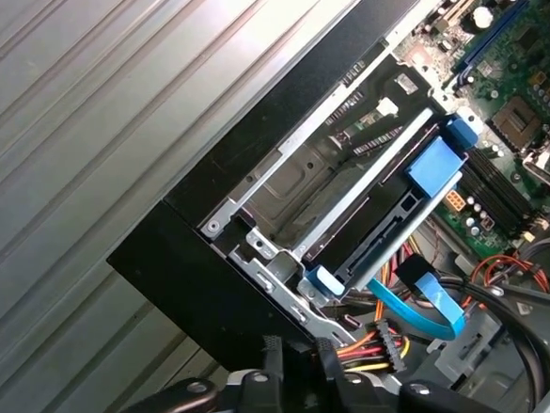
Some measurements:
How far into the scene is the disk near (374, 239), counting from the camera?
about 19.3cm
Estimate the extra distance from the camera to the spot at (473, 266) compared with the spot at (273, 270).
about 16.8cm
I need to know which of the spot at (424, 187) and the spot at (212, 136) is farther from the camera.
the spot at (212, 136)
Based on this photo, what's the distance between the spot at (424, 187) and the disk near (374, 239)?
about 3.7cm
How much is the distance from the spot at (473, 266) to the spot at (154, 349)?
about 30.6cm
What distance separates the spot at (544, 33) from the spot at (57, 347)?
about 53.6cm
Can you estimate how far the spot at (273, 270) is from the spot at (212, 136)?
about 18.7cm
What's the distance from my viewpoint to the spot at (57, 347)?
about 31.5cm
